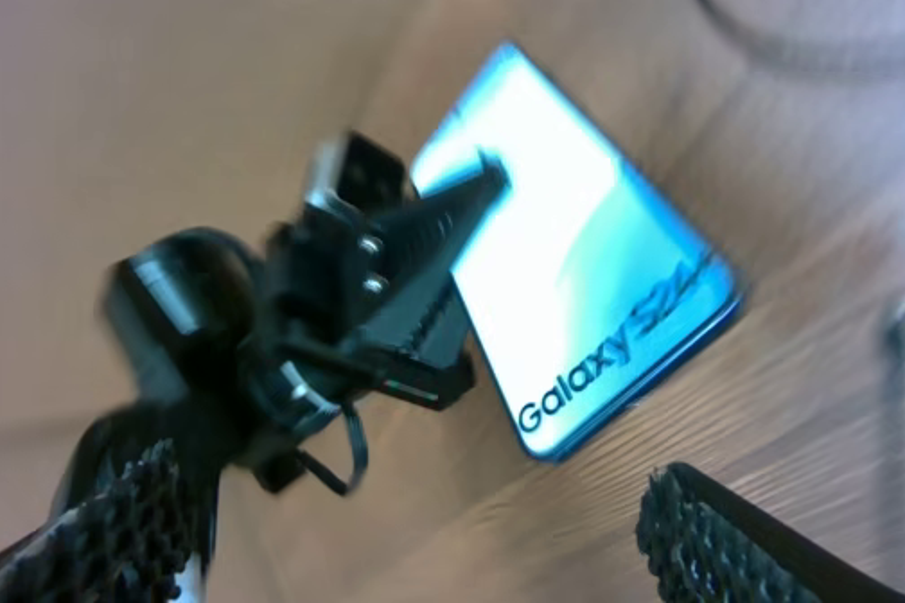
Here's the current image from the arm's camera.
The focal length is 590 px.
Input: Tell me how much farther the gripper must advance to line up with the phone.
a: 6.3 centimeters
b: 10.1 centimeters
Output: b
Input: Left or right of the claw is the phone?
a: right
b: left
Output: a
